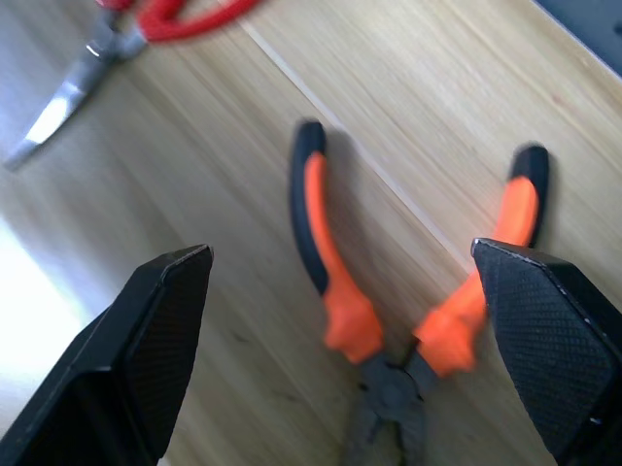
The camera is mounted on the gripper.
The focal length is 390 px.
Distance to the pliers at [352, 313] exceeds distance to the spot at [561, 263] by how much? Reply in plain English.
Relative to the spot at [561, 263], the pliers at [352, 313] is further back by 6.1 cm.
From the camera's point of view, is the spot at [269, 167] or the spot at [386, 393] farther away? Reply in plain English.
Comparing the spot at [386, 393] with the spot at [269, 167], the object at greater depth is the spot at [269, 167].
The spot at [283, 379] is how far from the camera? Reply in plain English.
The spot at [283, 379] appears at a camera distance of 14.4 cm.
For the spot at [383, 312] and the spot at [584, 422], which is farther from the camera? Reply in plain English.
Seen from the camera, of the spot at [383, 312] and the spot at [584, 422] the further one is the spot at [383, 312].
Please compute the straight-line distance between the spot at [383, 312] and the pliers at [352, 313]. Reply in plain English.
The distance of the spot at [383, 312] from the pliers at [352, 313] is about 1.6 cm.
